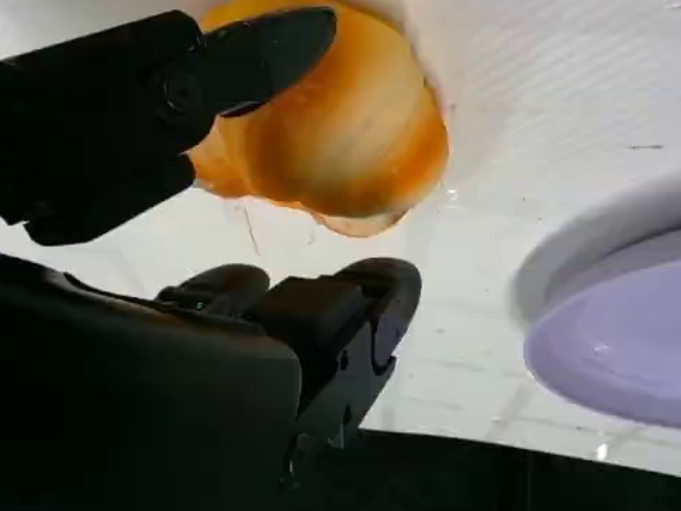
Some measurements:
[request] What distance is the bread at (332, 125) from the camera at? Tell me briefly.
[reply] Its depth is about 0.160 metres.
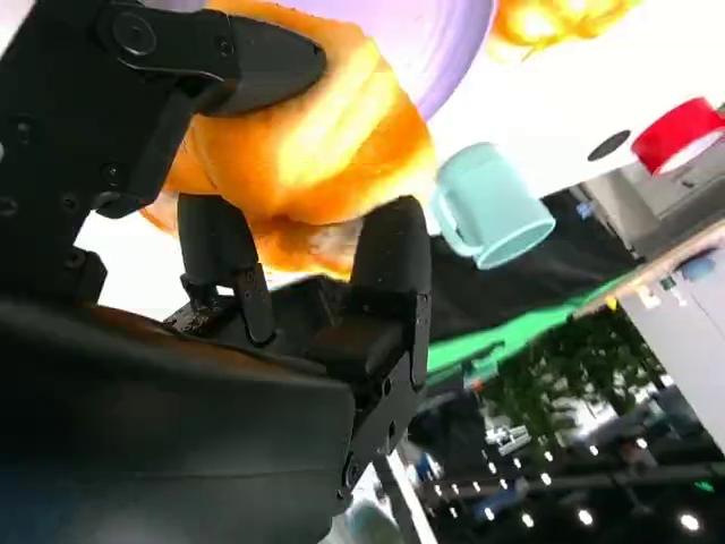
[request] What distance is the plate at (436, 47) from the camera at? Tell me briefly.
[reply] Its depth is about 0.257 metres.
